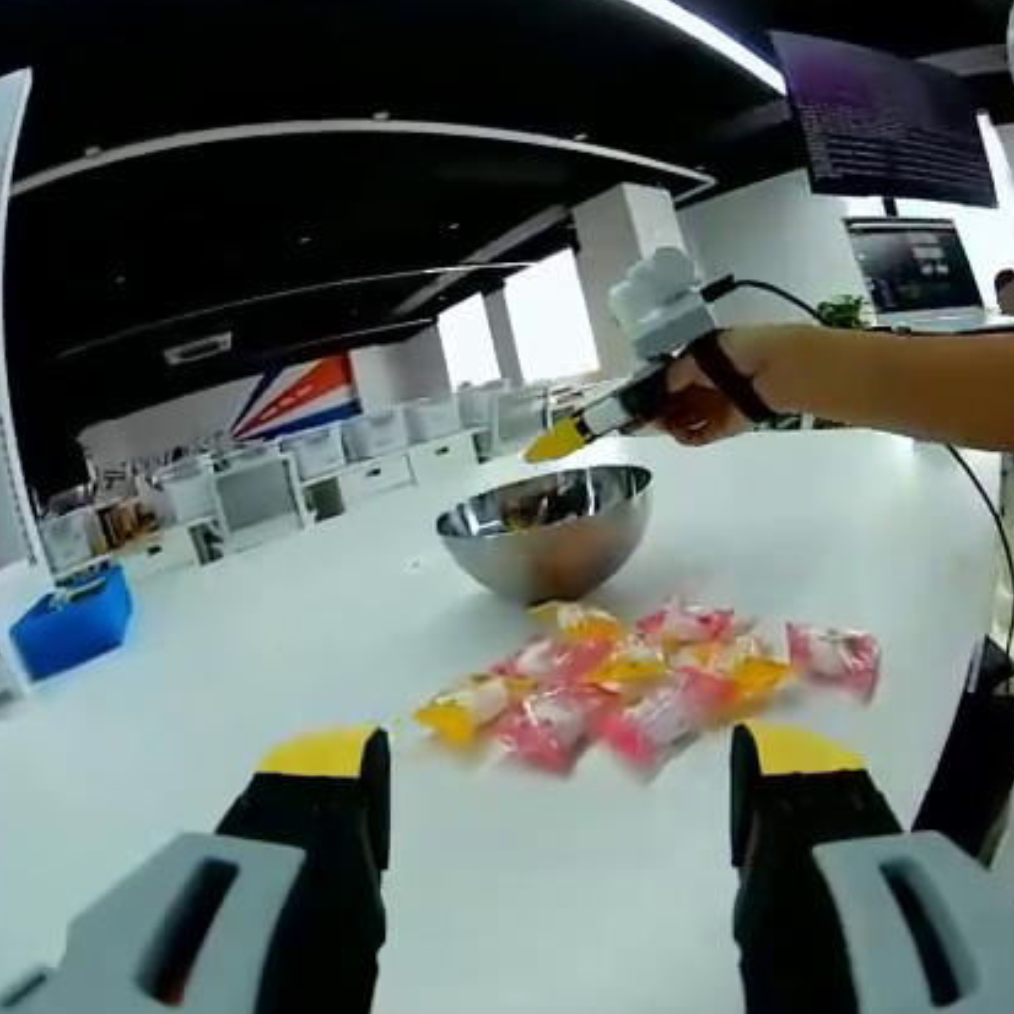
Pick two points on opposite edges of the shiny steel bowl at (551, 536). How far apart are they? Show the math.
Actual size ≈ 15.9 cm
Edge pixels: (447, 549), (645, 525)
Size in pixels = √((645 − 447)² + (549 − 525)²) = 199 px
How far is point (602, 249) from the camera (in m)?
4.385
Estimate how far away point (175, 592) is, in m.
0.766
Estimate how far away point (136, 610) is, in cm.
70.0
